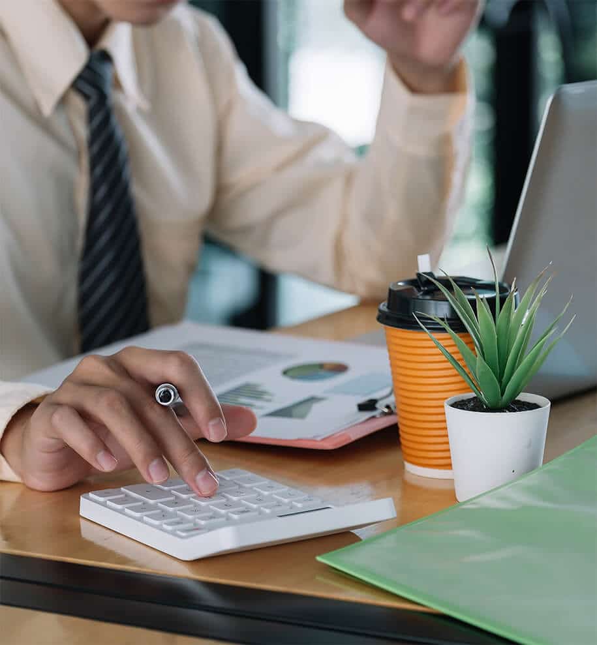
Comparing the pink folder located at [330, 439] and the black and grey tie, the smaller distance from the camera belongs to the pink folder.
The distance from the coffee cup located at [428, 363] to pixel [413, 287] is 5.3 cm.
From where the picture was taken, the calculator located at [223, 515] is about 85.9 cm away.
Given the paper document located at [271, 376] and the coffee cup located at [428, 363], the farther one from the lens is the paper document.
The z-distance from the camera to pixel [413, 287] is 95.8 cm.
The black and grey tie located at [109, 223] lies at a distance from the calculator located at [223, 515] of about 66.0 cm.
Looking at pixel [494, 462] and pixel [381, 403], what sits nearer the lens is pixel [494, 462].
